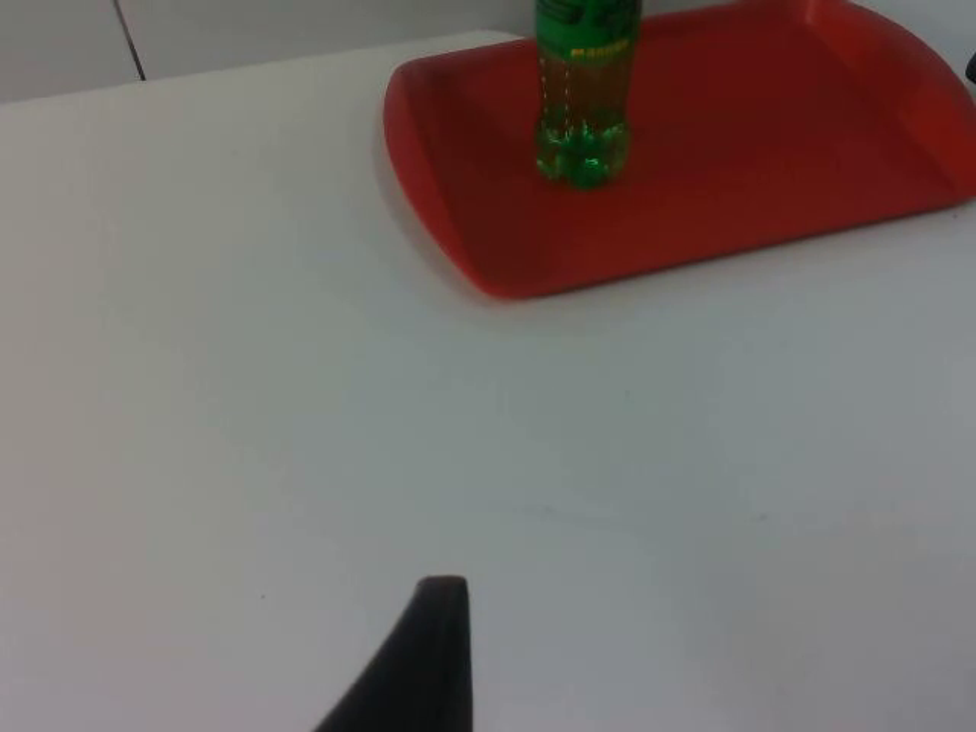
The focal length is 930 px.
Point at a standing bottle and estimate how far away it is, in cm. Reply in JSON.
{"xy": [583, 92], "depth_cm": 56.4}
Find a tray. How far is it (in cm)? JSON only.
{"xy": [732, 200], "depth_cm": 60.6}
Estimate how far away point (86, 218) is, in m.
0.612
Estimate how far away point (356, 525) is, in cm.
45.9
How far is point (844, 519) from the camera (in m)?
0.456
